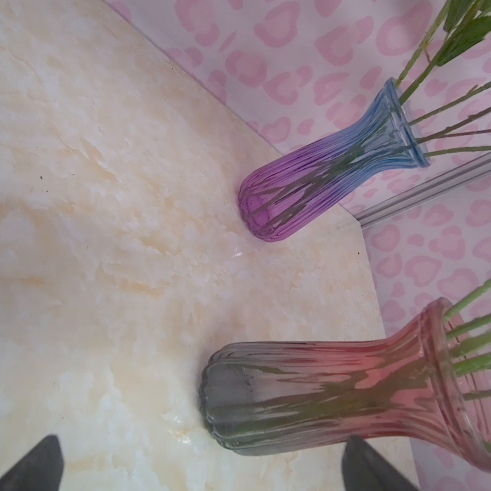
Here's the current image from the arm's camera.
Measured sideways from the fingers, the position of the vase located at (320, 398) is 10 centimeters right.
Moving straight along its axis, the tool tip reaches the level of the vase located at (320, 398) after 11 centimeters.
